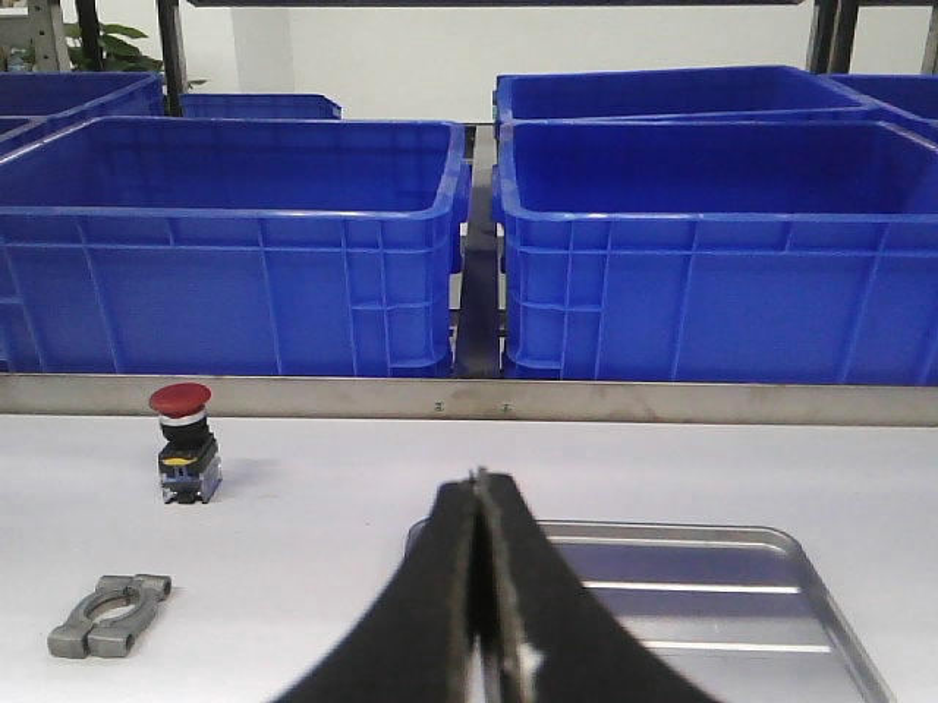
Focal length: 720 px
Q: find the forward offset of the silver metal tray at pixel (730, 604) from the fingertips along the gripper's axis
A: approx. 22.2 centimetres
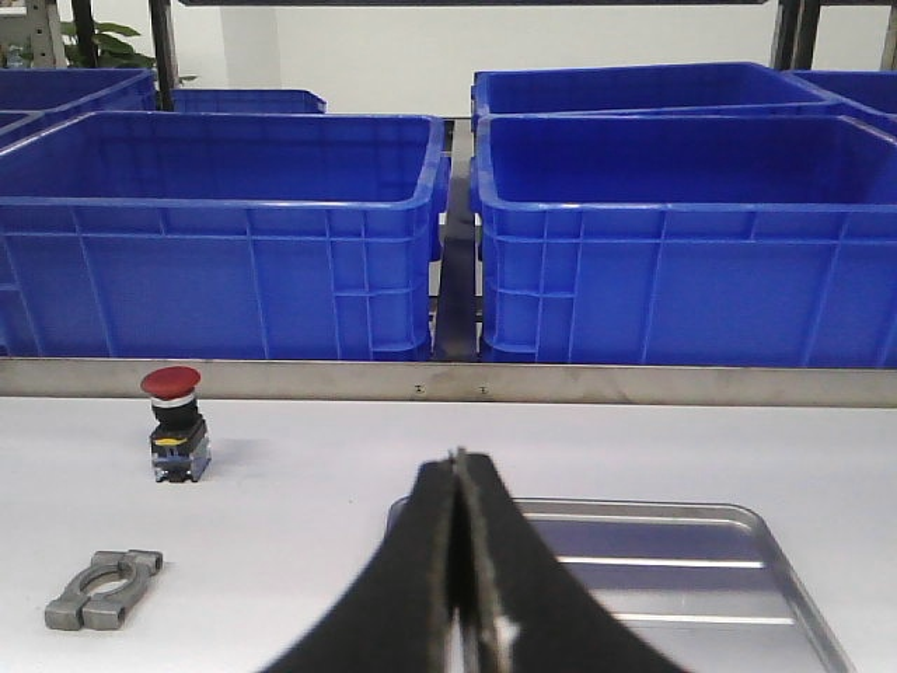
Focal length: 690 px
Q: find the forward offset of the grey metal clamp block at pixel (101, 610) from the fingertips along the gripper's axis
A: approx. 18.5 centimetres
